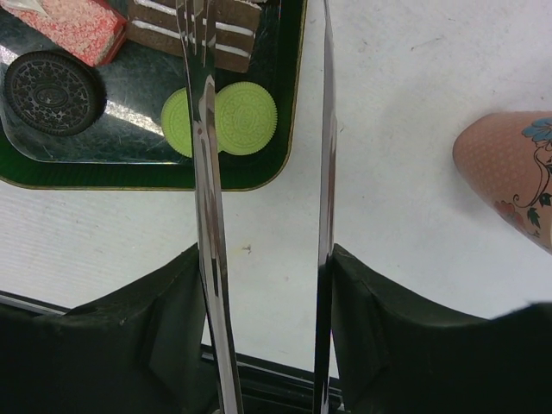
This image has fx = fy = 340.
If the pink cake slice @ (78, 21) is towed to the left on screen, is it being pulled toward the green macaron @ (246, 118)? No
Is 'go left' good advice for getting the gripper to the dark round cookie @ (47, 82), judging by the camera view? Yes
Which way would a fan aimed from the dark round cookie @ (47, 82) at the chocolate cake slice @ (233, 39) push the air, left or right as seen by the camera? Right
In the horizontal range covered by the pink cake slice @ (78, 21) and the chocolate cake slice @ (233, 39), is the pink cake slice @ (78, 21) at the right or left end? Left
